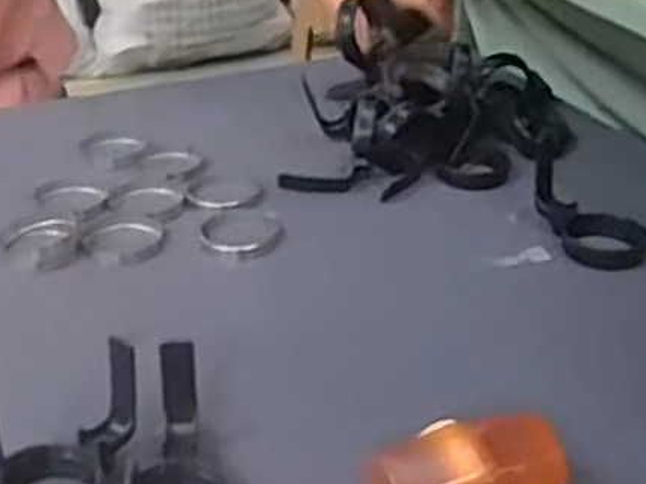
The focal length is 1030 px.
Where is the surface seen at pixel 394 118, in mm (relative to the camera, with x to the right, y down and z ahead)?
(65, -115, 977)

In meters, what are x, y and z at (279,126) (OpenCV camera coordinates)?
(-0.048, -0.123, 1.100)

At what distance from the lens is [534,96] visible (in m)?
1.072

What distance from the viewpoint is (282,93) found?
1155mm

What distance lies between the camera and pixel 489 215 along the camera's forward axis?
0.934 meters

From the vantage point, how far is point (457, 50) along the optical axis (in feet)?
3.681

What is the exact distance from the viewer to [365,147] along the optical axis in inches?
37.94

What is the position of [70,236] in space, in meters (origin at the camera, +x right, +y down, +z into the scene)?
(-0.215, -0.004, 0.864)

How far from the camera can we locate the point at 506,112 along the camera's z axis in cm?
103.5

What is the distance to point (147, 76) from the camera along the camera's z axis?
248.8cm

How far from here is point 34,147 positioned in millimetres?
1035

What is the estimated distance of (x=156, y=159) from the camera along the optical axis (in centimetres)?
102.1
